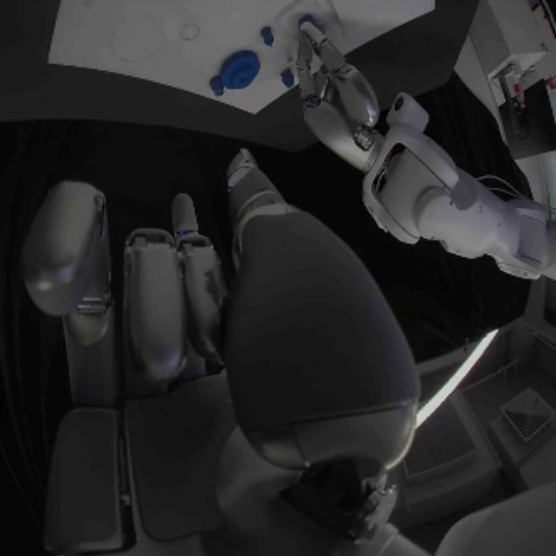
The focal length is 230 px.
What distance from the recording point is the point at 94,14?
0.097 m

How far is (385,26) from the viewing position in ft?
0.816

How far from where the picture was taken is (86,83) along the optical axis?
16.3 cm

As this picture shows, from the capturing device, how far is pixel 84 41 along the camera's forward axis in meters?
0.114

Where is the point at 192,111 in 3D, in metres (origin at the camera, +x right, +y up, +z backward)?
(-0.152, 0.243, -0.346)

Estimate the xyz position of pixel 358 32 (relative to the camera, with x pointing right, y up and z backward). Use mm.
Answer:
(140, 292, -256)

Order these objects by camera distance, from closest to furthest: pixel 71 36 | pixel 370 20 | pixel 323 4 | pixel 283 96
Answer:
pixel 71 36 → pixel 323 4 → pixel 370 20 → pixel 283 96

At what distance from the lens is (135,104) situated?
0.832 ft

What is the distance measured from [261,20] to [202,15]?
0.083 metres

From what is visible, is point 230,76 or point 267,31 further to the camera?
point 230,76

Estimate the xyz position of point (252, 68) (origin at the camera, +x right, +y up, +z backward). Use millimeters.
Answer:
(-28, 239, -265)

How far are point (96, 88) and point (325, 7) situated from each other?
12.12 inches

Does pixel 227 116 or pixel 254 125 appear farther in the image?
pixel 254 125

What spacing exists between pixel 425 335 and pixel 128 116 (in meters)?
1.474

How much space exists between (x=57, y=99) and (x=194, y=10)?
7.94 inches

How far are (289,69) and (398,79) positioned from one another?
1.128 ft

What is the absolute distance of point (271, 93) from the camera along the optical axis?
37.4 centimetres

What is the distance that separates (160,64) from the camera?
20.3 centimetres

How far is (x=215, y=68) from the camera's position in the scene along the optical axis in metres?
0.254

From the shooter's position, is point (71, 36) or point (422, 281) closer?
point (71, 36)

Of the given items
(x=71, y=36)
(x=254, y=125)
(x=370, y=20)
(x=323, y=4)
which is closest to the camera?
(x=71, y=36)

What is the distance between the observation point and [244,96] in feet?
1.174
